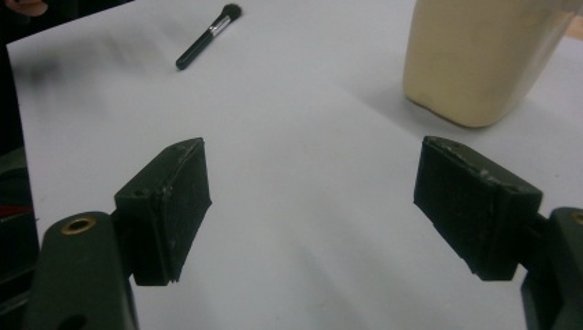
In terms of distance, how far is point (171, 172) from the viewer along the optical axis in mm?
78

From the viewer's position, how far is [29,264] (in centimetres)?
20.7

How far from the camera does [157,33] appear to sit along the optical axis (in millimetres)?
429

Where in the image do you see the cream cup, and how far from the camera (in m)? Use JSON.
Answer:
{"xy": [480, 55], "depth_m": 0.192}

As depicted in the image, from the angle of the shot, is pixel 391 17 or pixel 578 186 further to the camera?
pixel 391 17

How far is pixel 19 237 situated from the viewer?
0.226m

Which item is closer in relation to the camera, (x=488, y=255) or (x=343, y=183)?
(x=488, y=255)

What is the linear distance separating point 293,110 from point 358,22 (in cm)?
18.3

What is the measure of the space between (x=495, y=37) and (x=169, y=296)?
251mm

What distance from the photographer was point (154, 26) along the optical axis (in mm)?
445

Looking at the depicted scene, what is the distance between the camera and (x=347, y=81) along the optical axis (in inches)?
11.73

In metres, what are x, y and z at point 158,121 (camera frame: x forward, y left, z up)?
(0.294, 0.130, 0.042)

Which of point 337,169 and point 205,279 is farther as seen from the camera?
point 337,169

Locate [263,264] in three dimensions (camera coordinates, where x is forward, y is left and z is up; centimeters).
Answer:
(18.4, 1.7, -6.1)

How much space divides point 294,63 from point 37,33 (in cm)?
46.9

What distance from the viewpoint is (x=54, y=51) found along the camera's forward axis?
0.436 metres

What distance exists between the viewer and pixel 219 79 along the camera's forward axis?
331 millimetres
